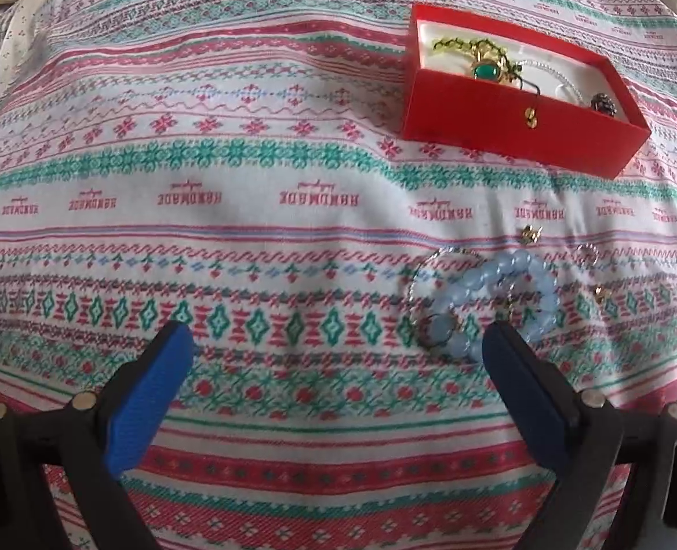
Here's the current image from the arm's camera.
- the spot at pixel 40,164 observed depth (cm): 17.6
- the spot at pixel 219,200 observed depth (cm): 17.6
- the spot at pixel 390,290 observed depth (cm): 17.0
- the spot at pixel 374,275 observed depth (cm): 17.2
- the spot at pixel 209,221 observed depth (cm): 17.6
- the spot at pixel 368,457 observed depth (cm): 13.3
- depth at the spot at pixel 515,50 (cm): 20.4
